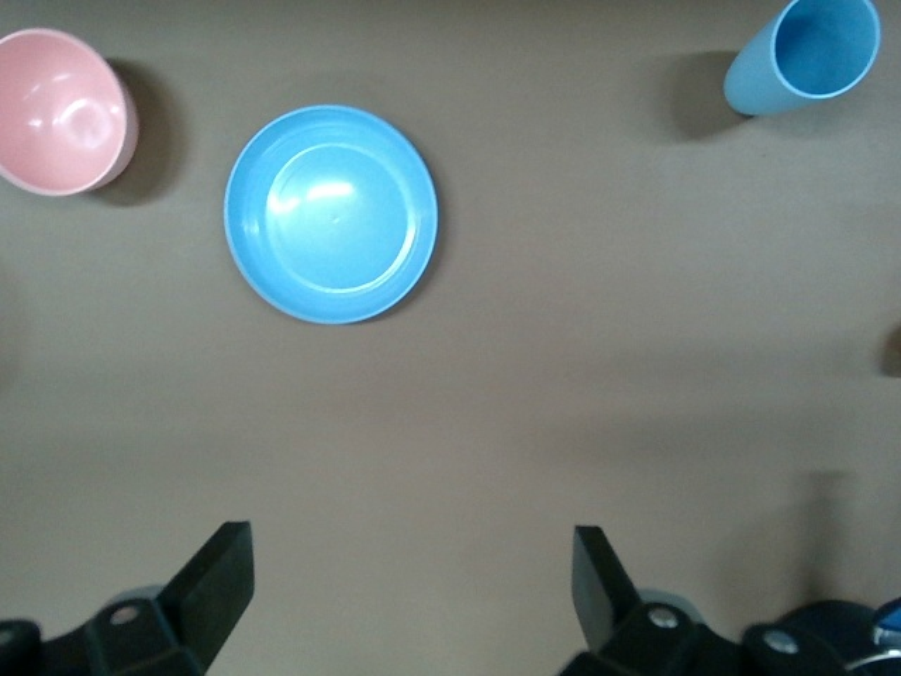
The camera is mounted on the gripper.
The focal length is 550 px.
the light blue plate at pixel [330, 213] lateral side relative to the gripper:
Left
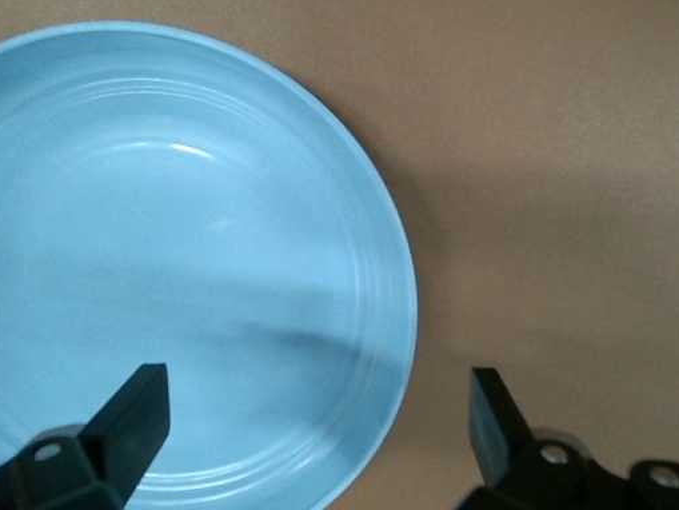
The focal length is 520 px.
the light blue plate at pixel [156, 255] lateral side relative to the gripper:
Left
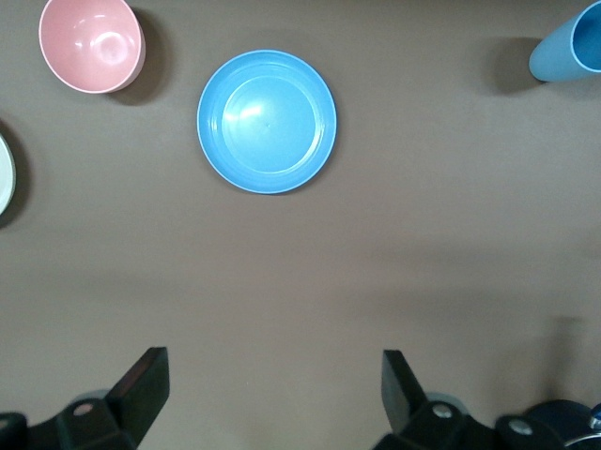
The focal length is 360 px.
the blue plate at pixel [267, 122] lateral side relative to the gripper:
Left
